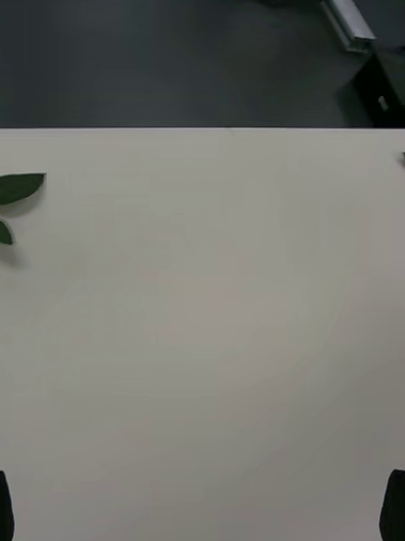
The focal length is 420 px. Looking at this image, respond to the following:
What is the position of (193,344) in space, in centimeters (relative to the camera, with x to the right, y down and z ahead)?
(-1.0, 8.4, 47.5)

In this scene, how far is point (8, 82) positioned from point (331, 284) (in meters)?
1.37

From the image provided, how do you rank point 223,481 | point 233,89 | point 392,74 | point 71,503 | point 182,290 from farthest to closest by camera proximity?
point 392,74, point 233,89, point 182,290, point 223,481, point 71,503

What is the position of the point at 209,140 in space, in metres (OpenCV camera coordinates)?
(0.011, -0.193, 0.625)

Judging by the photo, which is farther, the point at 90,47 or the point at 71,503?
the point at 90,47

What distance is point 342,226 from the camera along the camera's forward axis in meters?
0.66

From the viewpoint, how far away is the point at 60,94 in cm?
150.6

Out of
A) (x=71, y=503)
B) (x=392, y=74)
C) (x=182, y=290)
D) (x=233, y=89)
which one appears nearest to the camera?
(x=71, y=503)

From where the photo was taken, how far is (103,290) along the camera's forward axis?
459mm

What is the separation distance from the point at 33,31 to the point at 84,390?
1642 millimetres

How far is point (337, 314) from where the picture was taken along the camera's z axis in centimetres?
58.1

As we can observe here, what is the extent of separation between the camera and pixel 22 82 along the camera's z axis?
4.788 feet

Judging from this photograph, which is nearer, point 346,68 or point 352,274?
point 352,274

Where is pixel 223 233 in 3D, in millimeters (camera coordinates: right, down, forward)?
(28, -49, 561)

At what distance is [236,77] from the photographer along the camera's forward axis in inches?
77.25

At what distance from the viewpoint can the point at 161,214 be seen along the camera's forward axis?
1.749 feet

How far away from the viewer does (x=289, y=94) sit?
2.08 metres

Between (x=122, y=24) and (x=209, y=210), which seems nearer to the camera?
(x=209, y=210)

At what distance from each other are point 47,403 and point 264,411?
235mm

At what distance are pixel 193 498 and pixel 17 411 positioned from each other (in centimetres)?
18.8

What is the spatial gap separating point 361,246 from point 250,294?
0.24m

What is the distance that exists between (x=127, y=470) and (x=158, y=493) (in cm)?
3.7

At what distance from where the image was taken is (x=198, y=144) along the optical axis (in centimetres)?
61.2
